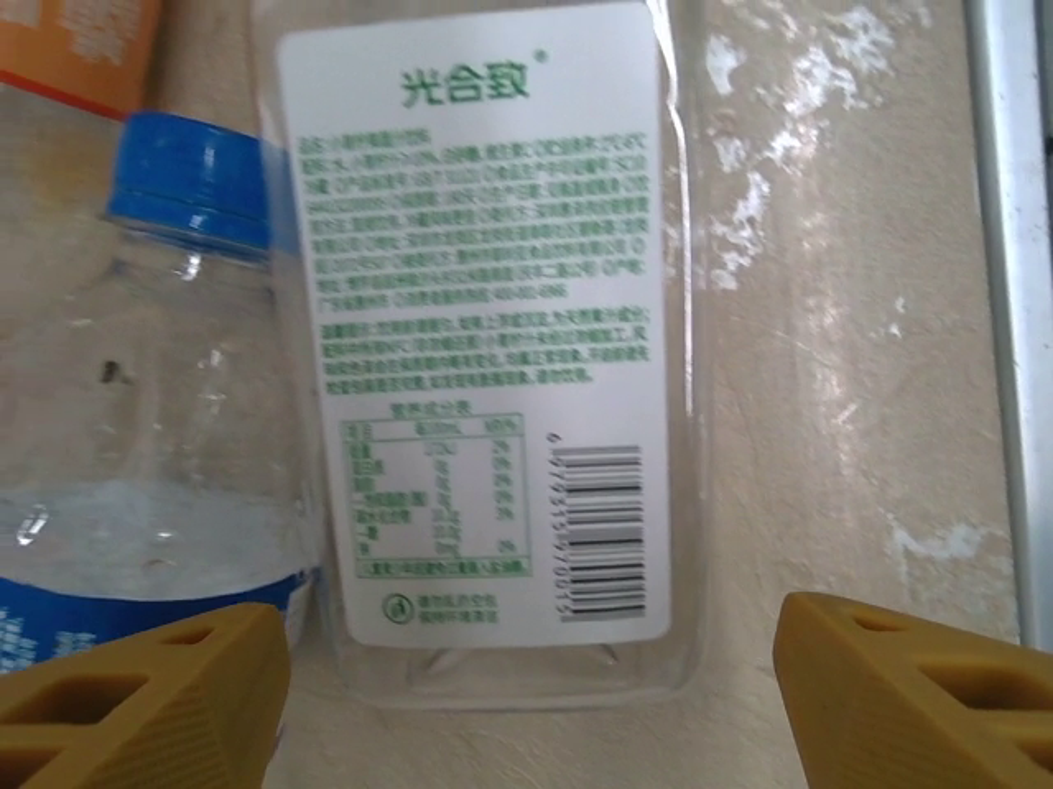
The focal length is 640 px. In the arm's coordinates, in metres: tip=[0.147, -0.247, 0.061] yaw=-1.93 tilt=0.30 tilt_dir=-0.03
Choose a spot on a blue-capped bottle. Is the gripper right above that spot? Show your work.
Blue-capped bottle: pixel (166, 413)
Spot straight below the gripper: (529, 604)
Gap right in the image ≈ -0.056 m
Gap up in the image ≈ 0.029 m
Image right, in the arm's axes = (cos(yaw), sin(yaw)) = (cos(-1.93), sin(-1.93)) = (-0.352, -0.936)
Image up, in the arm's axes = (-sin(yaw), cos(yaw)) = (0.936, -0.352)
Move = gap right × image right + gap up × image up = -0.056 × (-0.352, -0.936) + 0.029 × (0.936, -0.352) = (0.047, 0.042) m
Target = tip + move = (0.147, -0.247) + (0.047, 0.042) = (0.194, -0.205) m
Distance to move = √(0.047² + 0.042²) = 0.063 m
Lined up (within 0.02 m)? 0.063 ≥ 0.02, so no
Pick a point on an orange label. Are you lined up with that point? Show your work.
Orange label: pixel (74, 40)
Spot straight below the gripper: (529, 604)
Gap right in the image ≈ -0.074 m
Gap up in the image ≈ 0.087 m
Image right, in the arm's axes = (cos(yaw), sin(yaw)) = (cos(-1.93), sin(-1.93)) = (-0.352, -0.936)
Image up, in the arm's axes = (-sin(yaw), cos(yaw)) = (0.936, -0.352)
Move = gap right × image right + gap up × image up = -0.074 × (-0.352, -0.936) + 0.087 × (0.936, -0.352) = (0.107, 0.039) m
Target = tip + move = (0.147, -0.247) + (0.107, 0.039) = (0.254, -0.208) m
Distance to move = √(0.107² + 0.039²) = 0.114 m
Lined up (within 0.02 m)? 0.114 ≥ 0.02, so no
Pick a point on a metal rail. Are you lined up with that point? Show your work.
Metal rail: pixel (1012, 247)
Spot straight below the gripper: (529, 604)
Gap right in the image ≈ 0.090 m
Gap up in the image ≈ 0.056 m
Image right, in the arm's axes = (cos(yaw), sin(yaw)) = (cos(-1.93), sin(-1.93)) = (-0.352, -0.936)
Image up, in the arm's axes = (-sin(yaw), cos(yaw)) = (0.936, -0.352)
Move = gap right × image right + gap up × image up = 0.090 × (-0.352, -0.936) + 0.056 × (0.936, -0.352) = (0.021, -0.104) m
Target = tip + move = (0.147, -0.247) + (0.021, -0.104) = (0.168, -0.351) m
Distance to move = √(0.021² + (-0.104)²) = 0.106 m
Lined up (within 0.02 m)? 0.106 ≥ 0.02, so no
